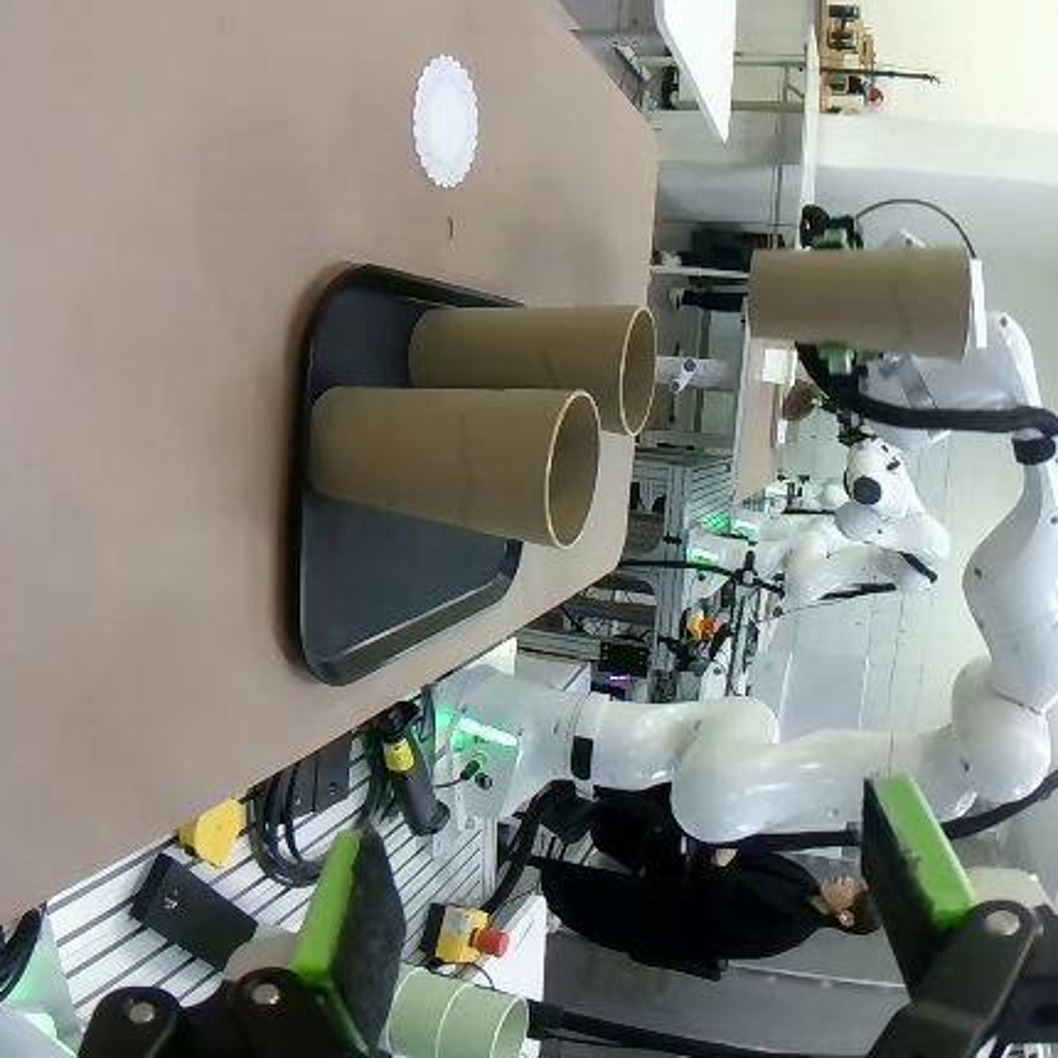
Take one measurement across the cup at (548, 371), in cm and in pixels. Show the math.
True size ≈ 16.1 cm
Edges: (412, 371), (653, 371)
Apparent size = 653 - 412 = 241 px
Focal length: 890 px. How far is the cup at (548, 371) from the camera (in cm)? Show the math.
Depth = focal length * true size / apparent size = 890 * 16.1 / 241 = 59.5 cm
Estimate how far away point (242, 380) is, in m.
0.444
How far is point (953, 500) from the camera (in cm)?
464.4
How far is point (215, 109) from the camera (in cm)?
37.8
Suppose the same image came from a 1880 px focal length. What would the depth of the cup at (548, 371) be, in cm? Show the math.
Depth = focal length * true size / apparent size = 1880 * 16.1 / 241 = 125.6 cm
